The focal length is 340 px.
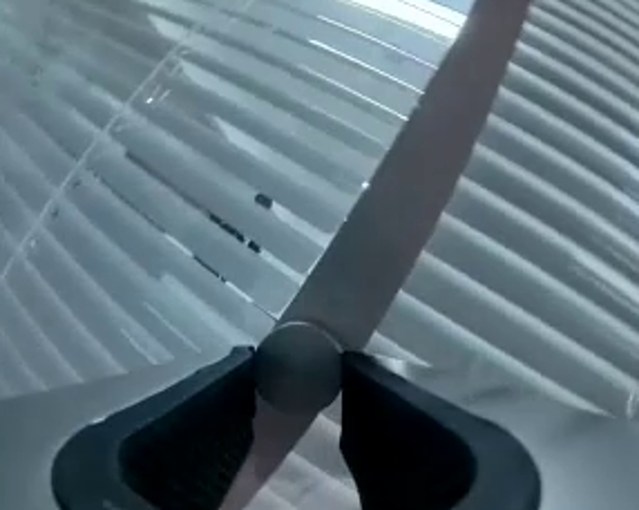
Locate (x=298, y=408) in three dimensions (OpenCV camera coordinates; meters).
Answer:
(-0.007, 0.056, 0.121)

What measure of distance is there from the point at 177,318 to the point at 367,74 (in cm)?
15.7

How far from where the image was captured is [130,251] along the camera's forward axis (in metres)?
0.159

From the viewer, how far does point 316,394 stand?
12.1 cm

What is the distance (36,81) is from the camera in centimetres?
18.2

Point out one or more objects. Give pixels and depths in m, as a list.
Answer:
- small round knob (298, 370): 0.120 m

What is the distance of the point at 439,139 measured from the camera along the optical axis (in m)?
0.136

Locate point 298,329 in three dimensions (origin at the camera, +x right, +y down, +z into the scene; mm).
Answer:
(-7, 26, 120)

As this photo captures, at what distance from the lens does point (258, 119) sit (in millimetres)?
164

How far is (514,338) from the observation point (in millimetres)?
137

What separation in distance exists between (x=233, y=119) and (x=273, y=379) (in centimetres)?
12.8

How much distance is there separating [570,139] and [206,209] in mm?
188

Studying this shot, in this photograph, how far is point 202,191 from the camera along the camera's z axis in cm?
16.1

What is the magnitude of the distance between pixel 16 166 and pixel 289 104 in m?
0.190

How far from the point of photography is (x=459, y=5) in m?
0.165
